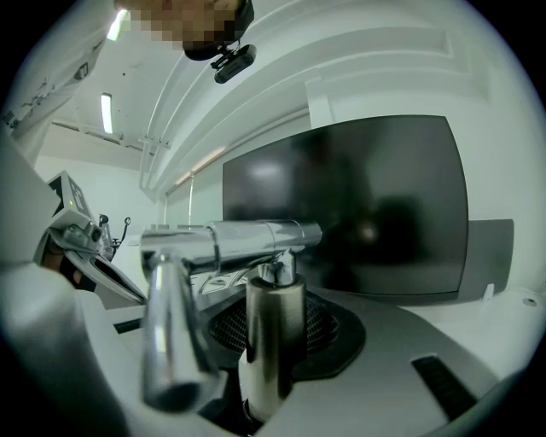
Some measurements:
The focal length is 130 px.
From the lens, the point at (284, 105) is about 0.685 meters away.
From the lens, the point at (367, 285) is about 0.191 meters away.
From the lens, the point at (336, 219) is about 0.223 meters away.
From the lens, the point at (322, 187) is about 0.235 meters away.
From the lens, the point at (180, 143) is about 1.245 meters away.
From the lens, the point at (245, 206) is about 0.344 meters away.
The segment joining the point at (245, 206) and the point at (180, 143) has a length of 1.652 meters.
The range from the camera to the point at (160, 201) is 2.450 meters.
